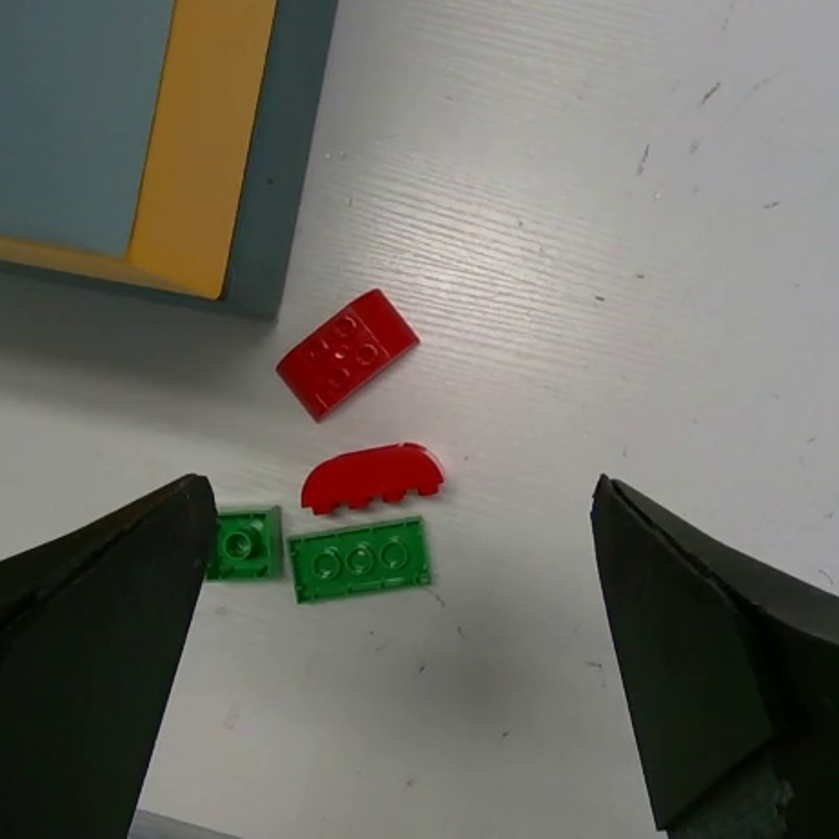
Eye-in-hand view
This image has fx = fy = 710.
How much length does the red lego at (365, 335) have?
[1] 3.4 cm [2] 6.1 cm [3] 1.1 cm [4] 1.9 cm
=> 2
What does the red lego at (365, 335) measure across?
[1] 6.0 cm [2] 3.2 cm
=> 2
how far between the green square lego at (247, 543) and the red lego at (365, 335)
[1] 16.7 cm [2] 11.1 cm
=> 2
